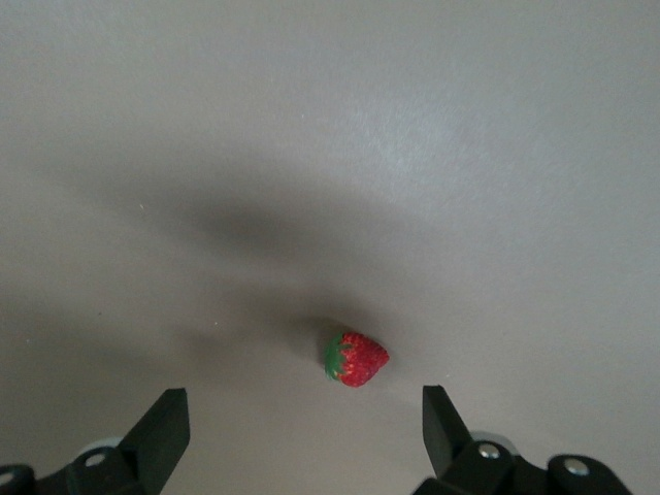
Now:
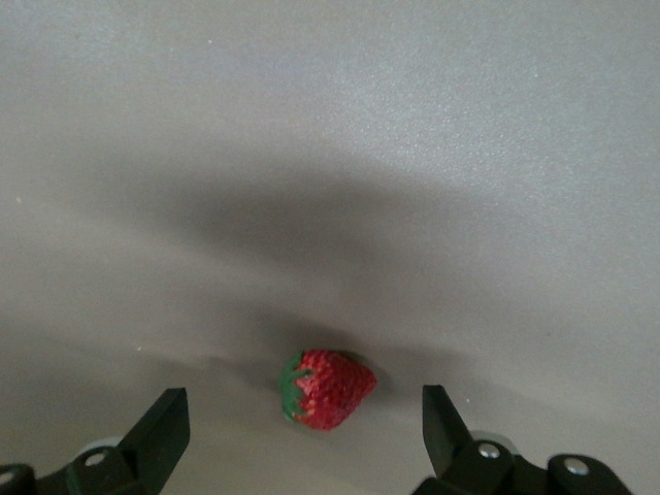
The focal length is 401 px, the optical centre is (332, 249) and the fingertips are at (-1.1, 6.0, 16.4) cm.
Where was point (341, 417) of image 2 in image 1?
[368, 377]
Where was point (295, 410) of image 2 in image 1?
[338, 370]
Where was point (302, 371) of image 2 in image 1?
[345, 345]
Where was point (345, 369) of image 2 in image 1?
[372, 346]
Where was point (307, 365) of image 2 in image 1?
[347, 341]
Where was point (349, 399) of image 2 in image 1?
[374, 366]
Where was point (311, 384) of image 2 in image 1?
[351, 354]
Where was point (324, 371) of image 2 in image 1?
[359, 346]
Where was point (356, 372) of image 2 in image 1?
[378, 349]
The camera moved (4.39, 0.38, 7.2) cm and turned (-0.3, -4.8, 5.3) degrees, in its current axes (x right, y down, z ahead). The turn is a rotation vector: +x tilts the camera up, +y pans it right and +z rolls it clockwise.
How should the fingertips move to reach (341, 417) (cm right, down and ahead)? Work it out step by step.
In image 1: (368, 377)
Lens distortion: small
Without the rotation = (368, 377) rotated by (0.3, 4.8, -5.3) degrees = (414, 371)
Shift in x = 414 − 341 = 73 px
Pixels from centre = 414 − 332 = 82 px
Depth = (focal length × move right − pixels from centre × move ahead) / shift = (401 × 4.39 − 82 × 7.2) / 73 = (1760.39 − 590.4) / 73 = 1169.99 / 73 = 16.0 cm
Right of the camera = (x − centre x) × depth / focal length = (341 − 332) × 16.0 / 401 = 0.4 cm
Down from the camera = (y − centre y) × depth / focal length = (417 − 249) × 16.0 / 401 = 6.7 cm
From the fingertips = (right, down, depth) − fingertips = (0.4, 6.7, 16.0) − (-1.1, 6.0, 16.4) = (1.5, 0.7, -0.4) cm
Between the fingers? yes
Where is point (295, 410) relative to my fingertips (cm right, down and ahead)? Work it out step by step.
In image 1: (338, 370)
Lens distortion: small
Without the rotation = (338, 370) rotated by (0.3, 4.8, -5.3) degrees = (383, 366)
Shift in x = 383 − 295 = 88 px
Pixels from centre = 383 − 332 = 51 px
Depth = (focal length × move right − pixels from centre × move ahead) / shift = (401 × 4.39 − 51 × 7.2) / 88 = (1760.39 − 367.2) / 88 = 1393.19 / 88 = 15.8 cm
Right of the camera = (x − centre x) × depth / focal length = (295 − 332) × 15.8 / 401 = -1.5 cm
Down from the camera = (y − centre y) × depth / focal length = (410 − 249) × 15.8 / 401 = 6.3 cm
From the fingertips = (right, down, depth) − fingertips = (-1.5, 6.3, 15.8) − (-1.1, 6.0, 16.4) = (-0.4, 0.3, -0.6) cm
Between the fingers? yes
